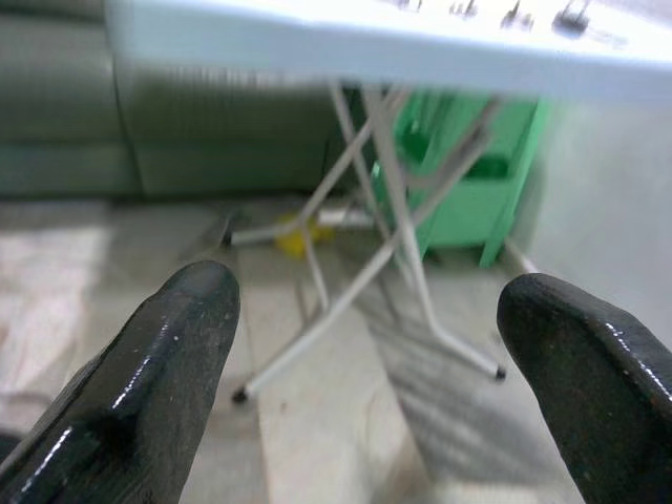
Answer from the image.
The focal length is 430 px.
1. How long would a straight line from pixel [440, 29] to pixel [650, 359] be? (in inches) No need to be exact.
13 inches.
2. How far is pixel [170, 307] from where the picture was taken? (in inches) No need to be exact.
3 inches.
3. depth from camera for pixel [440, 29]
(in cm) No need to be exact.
34 centimetres.
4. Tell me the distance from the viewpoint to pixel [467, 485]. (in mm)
808 millimetres.
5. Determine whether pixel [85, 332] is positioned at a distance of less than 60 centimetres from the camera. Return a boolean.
False
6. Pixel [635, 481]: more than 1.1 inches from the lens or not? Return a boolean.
True
